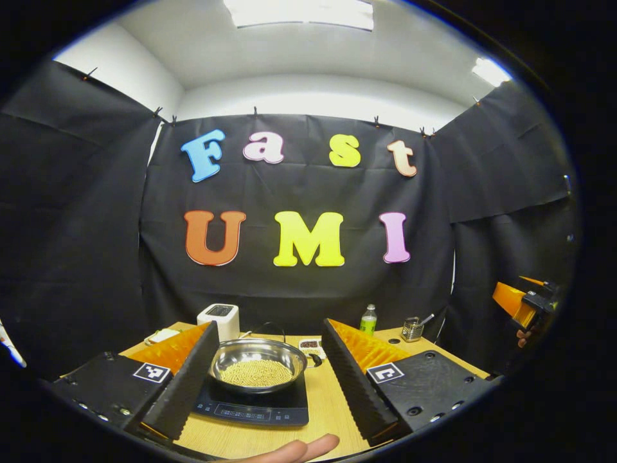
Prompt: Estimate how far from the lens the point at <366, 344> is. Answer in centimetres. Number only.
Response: 10.3

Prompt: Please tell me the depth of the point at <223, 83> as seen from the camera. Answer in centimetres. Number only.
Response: 143.1

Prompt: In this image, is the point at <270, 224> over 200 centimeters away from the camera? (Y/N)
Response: N

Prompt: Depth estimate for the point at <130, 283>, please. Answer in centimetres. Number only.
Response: 66.9

